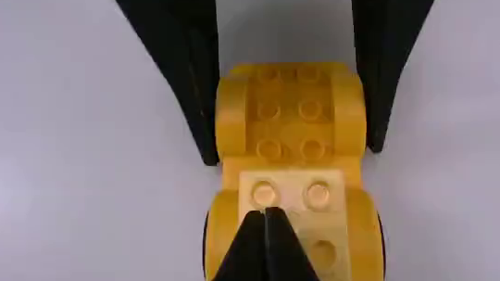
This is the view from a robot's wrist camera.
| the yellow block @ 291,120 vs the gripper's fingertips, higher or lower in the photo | higher |
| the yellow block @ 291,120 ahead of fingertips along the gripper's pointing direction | 2 inches |
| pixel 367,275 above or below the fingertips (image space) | below |
